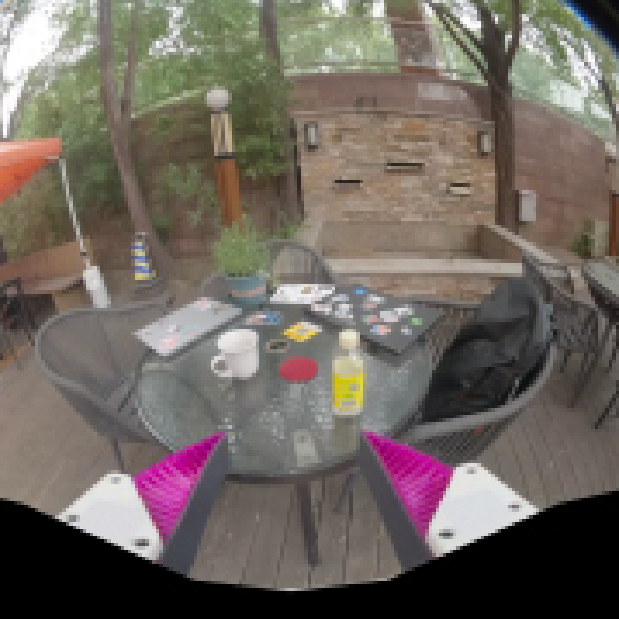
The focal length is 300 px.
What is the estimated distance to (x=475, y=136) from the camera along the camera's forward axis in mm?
2892

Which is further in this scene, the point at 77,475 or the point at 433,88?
the point at 433,88

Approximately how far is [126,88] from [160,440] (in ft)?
13.383

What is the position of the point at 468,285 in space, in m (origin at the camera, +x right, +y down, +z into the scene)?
(1.185, -0.184, 2.022)

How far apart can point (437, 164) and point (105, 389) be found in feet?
12.669

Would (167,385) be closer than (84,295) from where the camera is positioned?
Yes

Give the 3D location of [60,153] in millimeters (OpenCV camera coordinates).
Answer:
(-2883, -1881, 2207)

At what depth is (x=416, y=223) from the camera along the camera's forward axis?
3.544 metres

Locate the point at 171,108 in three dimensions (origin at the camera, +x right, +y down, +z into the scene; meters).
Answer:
(-1.563, -2.360, 2.650)

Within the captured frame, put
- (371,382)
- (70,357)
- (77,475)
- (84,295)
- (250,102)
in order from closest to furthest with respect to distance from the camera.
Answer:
(371,382), (70,357), (77,475), (250,102), (84,295)

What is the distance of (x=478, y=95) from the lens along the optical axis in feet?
8.482

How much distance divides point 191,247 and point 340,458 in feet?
11.798

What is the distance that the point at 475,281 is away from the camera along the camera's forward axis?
2.000 meters

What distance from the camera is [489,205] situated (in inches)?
131.26

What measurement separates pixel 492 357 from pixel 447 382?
15.6cm

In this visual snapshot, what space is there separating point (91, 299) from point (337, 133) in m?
3.460

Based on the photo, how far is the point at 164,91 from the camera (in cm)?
252.1

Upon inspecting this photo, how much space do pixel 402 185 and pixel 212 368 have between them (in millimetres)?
3429

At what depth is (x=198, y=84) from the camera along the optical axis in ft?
8.137

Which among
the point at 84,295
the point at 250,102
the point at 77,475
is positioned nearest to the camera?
the point at 77,475

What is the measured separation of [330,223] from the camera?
360.1 centimetres

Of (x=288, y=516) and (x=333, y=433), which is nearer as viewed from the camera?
(x=333, y=433)

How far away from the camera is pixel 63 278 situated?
107.22 inches
